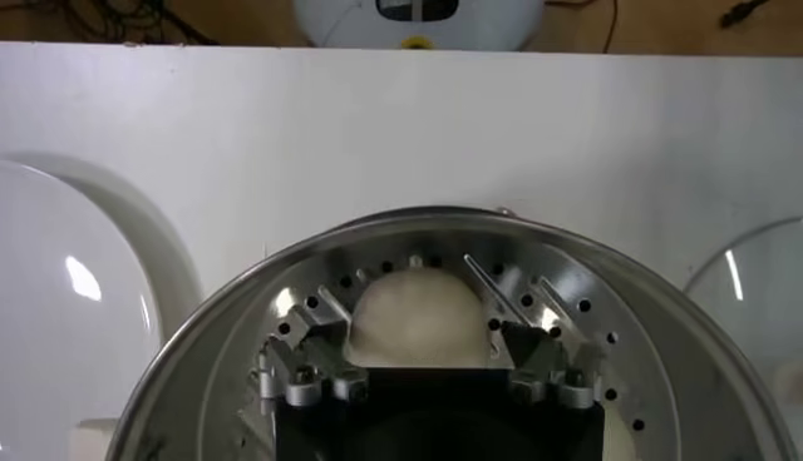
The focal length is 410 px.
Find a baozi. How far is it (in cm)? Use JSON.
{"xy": [414, 320], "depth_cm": 21.6}
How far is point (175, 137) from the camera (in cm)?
37.7
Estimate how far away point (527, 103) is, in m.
0.371
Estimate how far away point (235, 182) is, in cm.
37.9
